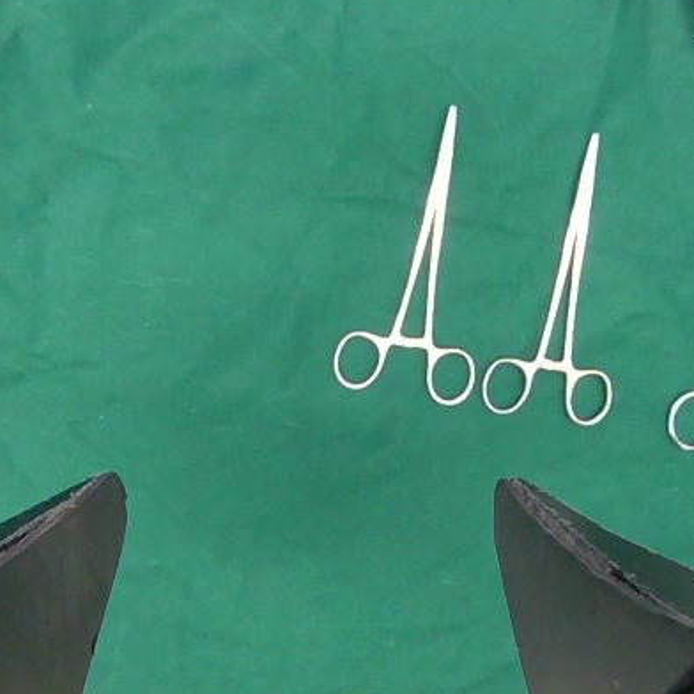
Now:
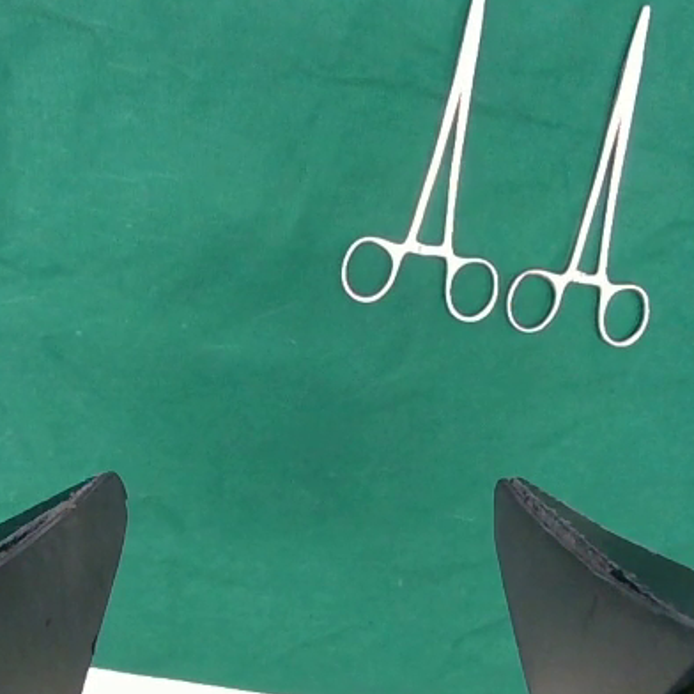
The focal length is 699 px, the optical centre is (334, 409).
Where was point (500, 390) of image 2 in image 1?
[479, 465]
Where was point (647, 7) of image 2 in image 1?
[596, 134]
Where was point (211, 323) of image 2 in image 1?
[218, 408]
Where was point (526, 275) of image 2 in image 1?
[499, 363]
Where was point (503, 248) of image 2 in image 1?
[478, 340]
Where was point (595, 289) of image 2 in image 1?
[562, 374]
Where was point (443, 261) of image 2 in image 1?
[424, 351]
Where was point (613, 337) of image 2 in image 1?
[580, 417]
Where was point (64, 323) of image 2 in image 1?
[88, 409]
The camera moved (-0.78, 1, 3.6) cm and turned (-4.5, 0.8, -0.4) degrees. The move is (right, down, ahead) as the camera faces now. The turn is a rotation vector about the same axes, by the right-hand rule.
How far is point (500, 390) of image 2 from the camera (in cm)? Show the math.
In image 1: (479, 465)
Lens distortion: small
Without the rotation = (479, 465) rotated by (4.5, -0.8, 0.4) degrees = (468, 411)
Disparity in x = 468 − 500 = -32 px
Pixels from centre = 468 − 334 = 134 px
Depth = (focal length × move right − pixels from centre × move ahead) ÷ disparity = (699 × (-0.78) − 134 × 3.6) ÷ (-32) = (-545.22 − 482.4) ÷ (-32) = -1027.62 ÷ (-32) = 32.1 cm
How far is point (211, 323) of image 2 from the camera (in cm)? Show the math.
In image 1: (218, 408)
Lens distortion: small
Without the rotation = (218, 408) rotated by (4.5, -0.8, 0.4) degrees = (208, 352)
Disparity in y = 352 − 323 = 29 px
Pixels from centre = 352 − 409 = -57 px
Depth = (focal length × move down − pixels from centre × move ahead) ÷ disparity = (699 × 1 − (-57) × 3.6) ÷ 29 = (699 − (-205.2)) ÷ 29 = 904.2 ÷ 29 = 31.2 cm
